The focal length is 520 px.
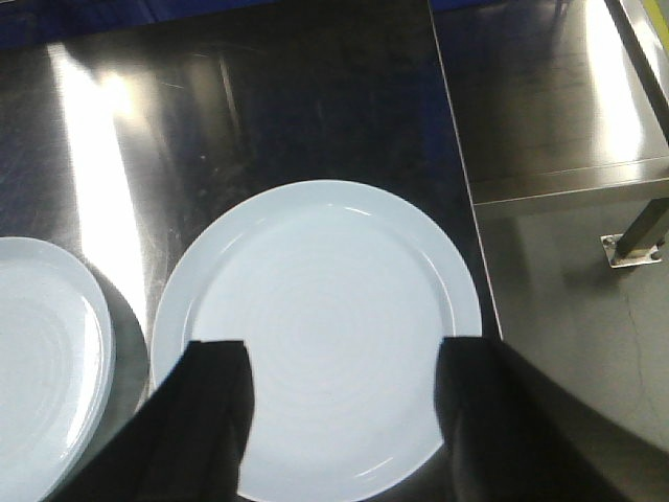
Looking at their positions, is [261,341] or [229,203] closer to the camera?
[261,341]

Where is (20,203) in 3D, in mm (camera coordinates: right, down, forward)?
(-233, -21, 389)

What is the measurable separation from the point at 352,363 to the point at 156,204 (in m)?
0.184

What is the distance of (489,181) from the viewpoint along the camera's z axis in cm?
81.6

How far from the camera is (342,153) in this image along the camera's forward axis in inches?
14.45

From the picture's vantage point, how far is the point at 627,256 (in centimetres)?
102.6

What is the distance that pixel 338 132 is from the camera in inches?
14.81

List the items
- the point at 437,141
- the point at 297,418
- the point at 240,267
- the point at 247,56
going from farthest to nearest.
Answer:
the point at 247,56
the point at 437,141
the point at 240,267
the point at 297,418

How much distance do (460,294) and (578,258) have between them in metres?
0.966

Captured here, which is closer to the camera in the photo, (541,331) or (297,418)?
(297,418)

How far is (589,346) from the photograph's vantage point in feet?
3.451

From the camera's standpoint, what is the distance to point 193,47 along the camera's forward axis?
17.37 inches

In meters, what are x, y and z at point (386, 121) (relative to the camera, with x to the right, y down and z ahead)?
(0.038, -0.079, 0.374)

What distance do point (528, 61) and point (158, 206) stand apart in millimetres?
794

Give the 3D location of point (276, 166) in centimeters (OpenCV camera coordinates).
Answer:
(-4.1, -4.6, 37.0)

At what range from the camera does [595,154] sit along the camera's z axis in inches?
31.99

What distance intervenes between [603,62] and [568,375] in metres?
0.592

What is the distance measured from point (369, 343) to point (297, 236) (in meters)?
0.084

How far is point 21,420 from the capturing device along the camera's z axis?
0.308m

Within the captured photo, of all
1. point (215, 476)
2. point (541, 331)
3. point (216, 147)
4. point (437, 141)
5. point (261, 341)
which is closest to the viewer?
point (215, 476)

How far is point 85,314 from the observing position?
336 millimetres

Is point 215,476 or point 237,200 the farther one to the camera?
point 237,200

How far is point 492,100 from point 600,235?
461 mm
